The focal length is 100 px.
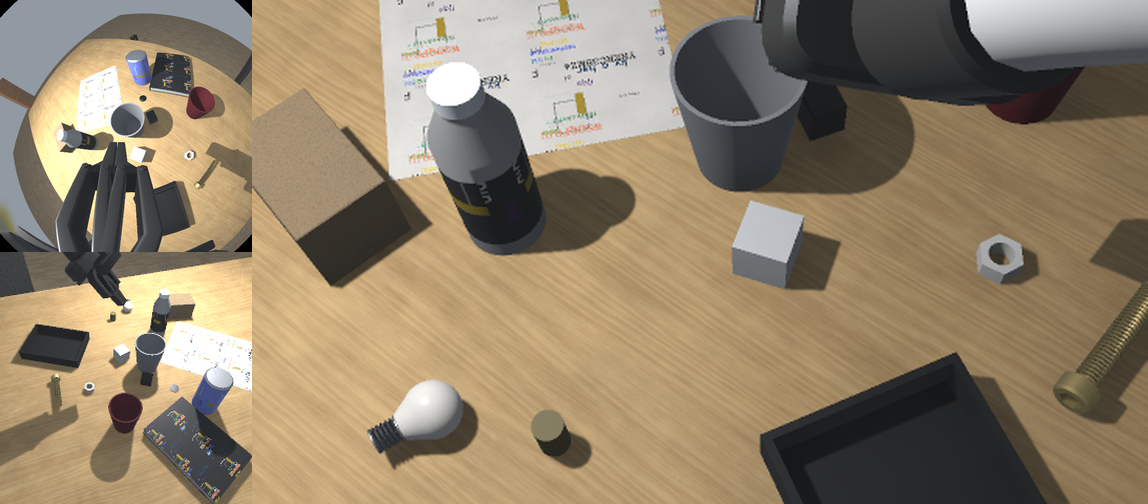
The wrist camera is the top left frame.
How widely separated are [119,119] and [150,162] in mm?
156

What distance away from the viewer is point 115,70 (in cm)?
42.6

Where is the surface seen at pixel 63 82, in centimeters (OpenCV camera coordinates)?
(-41.7, -29.2, 55.7)

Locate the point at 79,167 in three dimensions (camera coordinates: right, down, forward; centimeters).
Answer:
(-18.2, 16.1, 35.1)

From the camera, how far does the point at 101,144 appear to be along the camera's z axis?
34.7 cm

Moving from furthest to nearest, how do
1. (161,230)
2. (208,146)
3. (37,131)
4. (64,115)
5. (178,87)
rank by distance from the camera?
1. (37,131)
2. (64,115)
3. (178,87)
4. (208,146)
5. (161,230)

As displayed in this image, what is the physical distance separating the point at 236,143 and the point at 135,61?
1.406 ft

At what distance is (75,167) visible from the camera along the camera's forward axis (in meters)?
0.355

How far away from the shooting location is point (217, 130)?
0.240 metres

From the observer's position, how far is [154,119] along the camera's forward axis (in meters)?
0.285

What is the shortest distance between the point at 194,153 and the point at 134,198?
0.215 metres

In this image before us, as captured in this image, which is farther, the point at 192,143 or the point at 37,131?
the point at 37,131

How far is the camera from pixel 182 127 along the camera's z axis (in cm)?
28.2

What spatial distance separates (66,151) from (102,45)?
0.701m

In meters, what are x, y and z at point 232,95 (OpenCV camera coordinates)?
(0.420, -0.119, 0.237)

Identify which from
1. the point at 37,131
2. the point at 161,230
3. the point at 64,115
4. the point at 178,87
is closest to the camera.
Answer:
the point at 161,230

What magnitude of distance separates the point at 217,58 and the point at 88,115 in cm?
248.2

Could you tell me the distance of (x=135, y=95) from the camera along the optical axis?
0.359 metres

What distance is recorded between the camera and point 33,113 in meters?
0.626

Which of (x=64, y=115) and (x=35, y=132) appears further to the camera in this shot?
(x=35, y=132)

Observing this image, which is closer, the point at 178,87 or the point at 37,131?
the point at 178,87

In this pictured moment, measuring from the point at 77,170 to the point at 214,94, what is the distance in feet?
1.961

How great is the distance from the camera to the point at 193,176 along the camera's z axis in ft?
0.764
